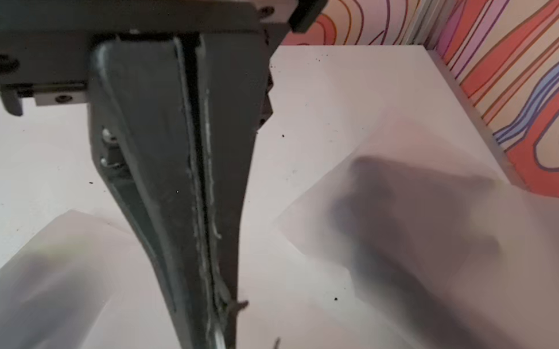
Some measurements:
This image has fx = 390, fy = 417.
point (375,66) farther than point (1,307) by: 292mm.
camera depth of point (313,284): 370mm.
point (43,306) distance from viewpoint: 312mm.
